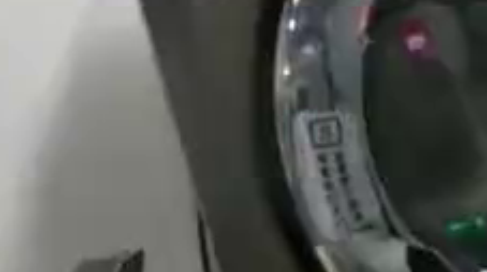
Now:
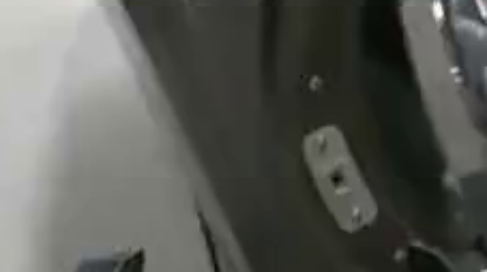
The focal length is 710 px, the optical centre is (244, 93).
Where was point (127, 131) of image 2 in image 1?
[133, 82]
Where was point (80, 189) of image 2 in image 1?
[79, 130]
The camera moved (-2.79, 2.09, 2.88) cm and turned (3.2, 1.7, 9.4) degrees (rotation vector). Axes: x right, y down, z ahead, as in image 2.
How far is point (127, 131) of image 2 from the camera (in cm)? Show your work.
In image 1: (133, 82)
Lens distortion: small
With the camera's turn undone = (133, 82) rotated by (-3.2, -1.7, -9.4) degrees = (114, 142)
Disparity in x = 114 − 127 = -13 px
Pixels from centre = 114 − 244 = -130 px
Depth = (focal length × move right − pixels from centre × move ahead) / disparity = (710 × (-2.79) − (-130) × 2.88) / (-13) = (-1980.9 − (-374.4)) / (-13) = -1606.5 / (-13) = 123.6 cm
